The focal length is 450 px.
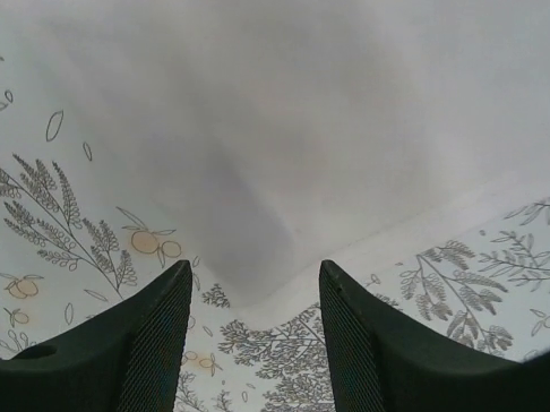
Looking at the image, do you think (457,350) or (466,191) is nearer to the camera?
(457,350)

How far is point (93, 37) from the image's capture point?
0.442 ft

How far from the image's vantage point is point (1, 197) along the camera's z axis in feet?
0.54

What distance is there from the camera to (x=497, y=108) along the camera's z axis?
0.15 metres

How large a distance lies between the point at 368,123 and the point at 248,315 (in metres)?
0.10

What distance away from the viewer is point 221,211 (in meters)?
0.17

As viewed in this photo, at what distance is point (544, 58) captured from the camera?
0.14 metres

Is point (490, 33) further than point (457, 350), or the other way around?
point (490, 33)

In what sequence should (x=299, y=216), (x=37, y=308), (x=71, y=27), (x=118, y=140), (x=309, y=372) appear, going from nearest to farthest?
1. (x=71, y=27)
2. (x=118, y=140)
3. (x=299, y=216)
4. (x=37, y=308)
5. (x=309, y=372)

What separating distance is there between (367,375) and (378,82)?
9.8 centimetres

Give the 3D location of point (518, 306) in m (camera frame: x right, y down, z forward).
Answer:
(0.110, 0.045, 0.203)

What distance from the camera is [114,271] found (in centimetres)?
18.4

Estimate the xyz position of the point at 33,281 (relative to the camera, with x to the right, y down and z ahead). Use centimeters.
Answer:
(-10.4, 3.2, 18.6)

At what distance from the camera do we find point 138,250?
0.588 feet

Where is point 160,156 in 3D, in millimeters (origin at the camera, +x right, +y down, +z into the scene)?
(-41, -18, 157)

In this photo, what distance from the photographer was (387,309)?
3.94 inches

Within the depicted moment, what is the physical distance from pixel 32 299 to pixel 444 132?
18.3 cm

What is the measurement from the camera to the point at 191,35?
136 mm

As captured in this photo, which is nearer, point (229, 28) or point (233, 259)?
point (229, 28)

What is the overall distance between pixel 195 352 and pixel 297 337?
5.0 centimetres

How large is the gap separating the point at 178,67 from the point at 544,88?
120mm

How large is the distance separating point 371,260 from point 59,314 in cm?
14.1

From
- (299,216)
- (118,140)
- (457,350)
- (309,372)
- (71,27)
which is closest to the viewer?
(457,350)
